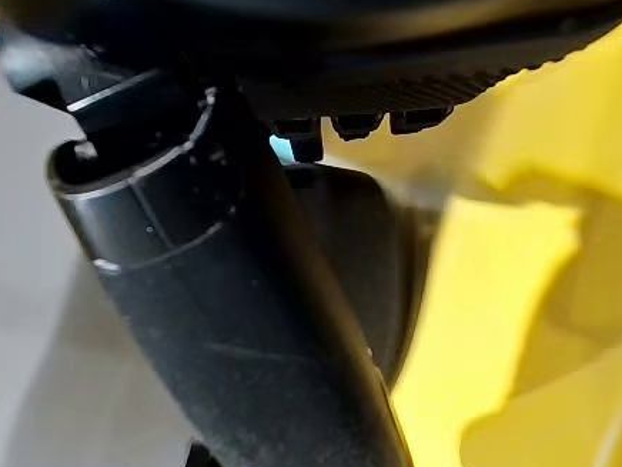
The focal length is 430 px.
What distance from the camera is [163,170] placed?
0.058 meters

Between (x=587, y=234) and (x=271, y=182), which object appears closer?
(x=271, y=182)

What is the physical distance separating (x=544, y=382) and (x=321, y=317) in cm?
11.6

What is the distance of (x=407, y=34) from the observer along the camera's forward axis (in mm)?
55

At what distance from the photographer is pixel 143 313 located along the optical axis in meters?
0.063

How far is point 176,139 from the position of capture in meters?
0.061

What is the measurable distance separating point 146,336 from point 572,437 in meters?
0.142

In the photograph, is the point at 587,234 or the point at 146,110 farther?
the point at 587,234

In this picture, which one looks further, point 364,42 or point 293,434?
point 293,434

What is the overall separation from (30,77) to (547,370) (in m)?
0.165

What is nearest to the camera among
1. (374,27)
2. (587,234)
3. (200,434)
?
(374,27)

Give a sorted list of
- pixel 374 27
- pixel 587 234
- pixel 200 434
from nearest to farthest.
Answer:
pixel 374 27, pixel 200 434, pixel 587 234

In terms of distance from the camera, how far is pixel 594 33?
61 mm

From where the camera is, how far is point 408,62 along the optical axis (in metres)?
0.061

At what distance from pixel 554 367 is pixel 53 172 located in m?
0.157

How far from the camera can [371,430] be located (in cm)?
8.3

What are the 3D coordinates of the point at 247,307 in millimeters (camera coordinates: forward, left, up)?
(67, 10, -12)

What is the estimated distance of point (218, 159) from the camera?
6.2cm

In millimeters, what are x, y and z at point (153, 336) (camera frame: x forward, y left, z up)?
(65, 24, -16)

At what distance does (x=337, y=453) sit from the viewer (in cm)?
8.0

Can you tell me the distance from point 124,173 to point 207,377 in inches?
1.33

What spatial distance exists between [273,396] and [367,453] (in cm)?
2.5

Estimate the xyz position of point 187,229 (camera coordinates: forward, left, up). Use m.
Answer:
(0.062, 0.018, 0.000)
